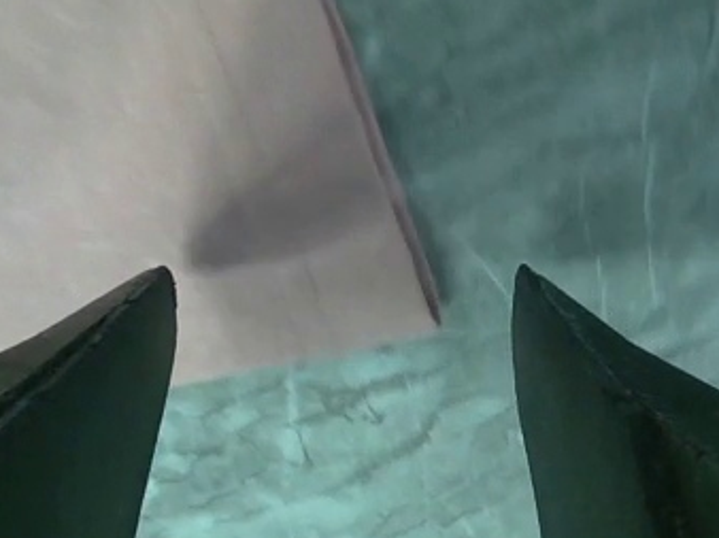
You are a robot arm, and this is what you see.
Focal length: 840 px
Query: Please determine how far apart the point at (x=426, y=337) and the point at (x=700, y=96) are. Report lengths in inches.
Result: About 2.7in.
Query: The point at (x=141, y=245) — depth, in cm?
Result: About 16.5cm.
